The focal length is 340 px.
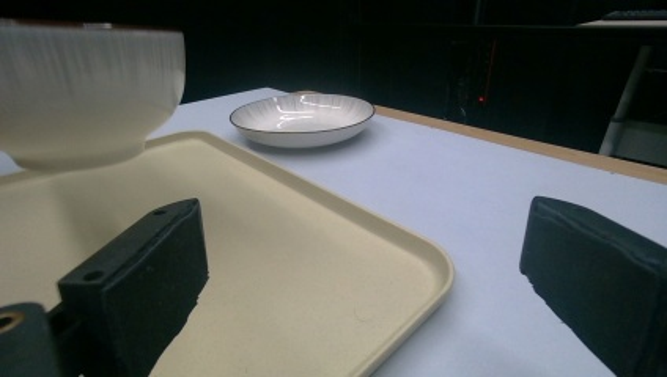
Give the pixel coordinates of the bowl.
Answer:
(79,87)

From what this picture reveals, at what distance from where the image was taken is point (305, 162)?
1.189ft

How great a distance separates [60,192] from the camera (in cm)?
31.2

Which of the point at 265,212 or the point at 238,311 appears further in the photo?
the point at 265,212

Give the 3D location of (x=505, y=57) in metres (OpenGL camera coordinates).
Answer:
(0.717, 0.544, -1.410)

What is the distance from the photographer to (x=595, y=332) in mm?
73

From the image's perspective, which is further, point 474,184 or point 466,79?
point 466,79

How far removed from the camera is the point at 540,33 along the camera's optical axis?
1.093 meters

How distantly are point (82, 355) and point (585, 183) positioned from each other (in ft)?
1.232

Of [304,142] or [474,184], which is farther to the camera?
[304,142]

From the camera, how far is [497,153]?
375mm

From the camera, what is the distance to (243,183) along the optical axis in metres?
0.320

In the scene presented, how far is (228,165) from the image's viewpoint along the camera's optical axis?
35.5 cm

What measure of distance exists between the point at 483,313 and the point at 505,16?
1.651 meters

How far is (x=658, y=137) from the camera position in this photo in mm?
1322

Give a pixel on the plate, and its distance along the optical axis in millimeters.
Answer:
(302,117), 485 millimeters

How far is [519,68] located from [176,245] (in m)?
1.636

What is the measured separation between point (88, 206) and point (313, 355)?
9.62 inches

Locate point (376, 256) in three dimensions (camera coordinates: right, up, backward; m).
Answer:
(0.029, -0.045, -0.223)
